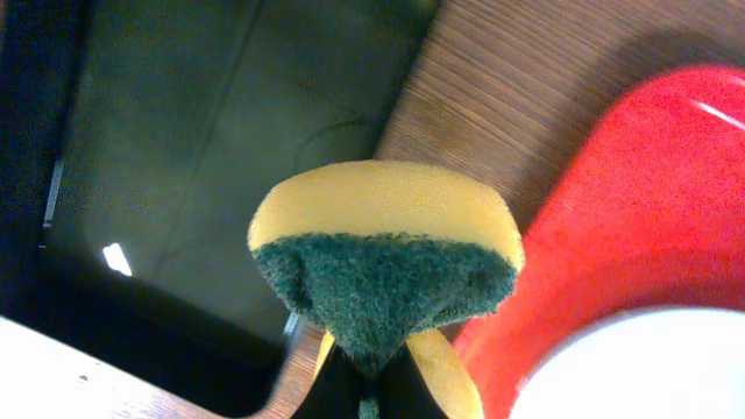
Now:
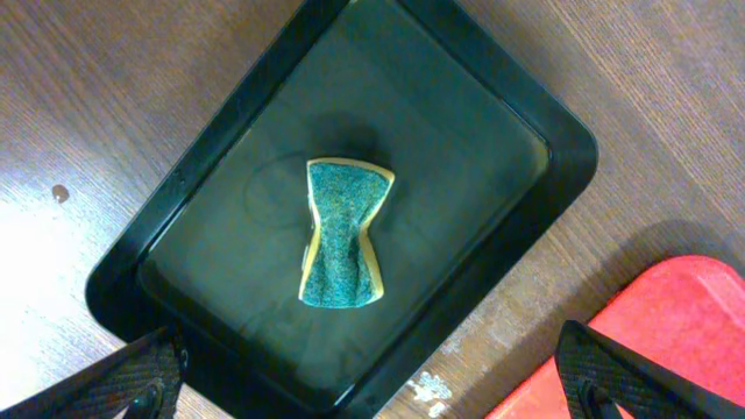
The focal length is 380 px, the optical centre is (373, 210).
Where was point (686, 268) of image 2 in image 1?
[680, 96]
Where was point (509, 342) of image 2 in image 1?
hidden
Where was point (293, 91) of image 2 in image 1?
[105, 40]
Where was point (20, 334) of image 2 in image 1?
out of view
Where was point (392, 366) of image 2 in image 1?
hidden
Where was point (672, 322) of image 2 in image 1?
[682, 179]
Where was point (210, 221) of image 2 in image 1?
[87, 209]
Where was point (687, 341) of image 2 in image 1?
[716, 199]
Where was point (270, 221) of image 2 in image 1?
[140, 191]
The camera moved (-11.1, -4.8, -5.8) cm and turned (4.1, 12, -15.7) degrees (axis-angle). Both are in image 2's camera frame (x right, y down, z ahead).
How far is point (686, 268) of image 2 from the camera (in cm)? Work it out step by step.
Match in image 1: (680, 96)
Lens distortion: small
Corrected for the turn = (680, 96) rotated by (-4.1, -12, 15.7) degrees = (577, 202)
Parallax in x = 577 - 686 = -109 px
Pixels from centre = 577 - 373 = 204 px
Depth = (focal length × move right - pixels from centre × move ahead) / parallax = (380 × (-11.1) - 204 × (-5.8)) / (-109) = (-4218 - (-1183.2)) / (-109) = -3034.8 / (-109) = 27.8 cm
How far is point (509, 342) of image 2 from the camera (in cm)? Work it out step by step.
Match in image 1: hidden, so can't triangulate
Depth by eye ≈ 28.0 cm
